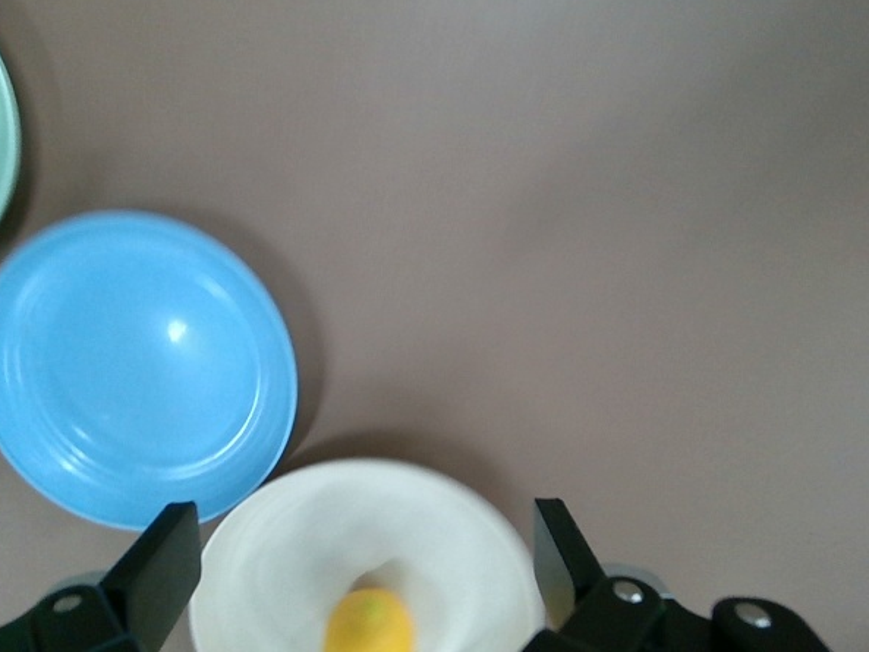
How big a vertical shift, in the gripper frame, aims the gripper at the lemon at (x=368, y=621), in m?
0.144 down
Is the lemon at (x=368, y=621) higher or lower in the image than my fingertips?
lower
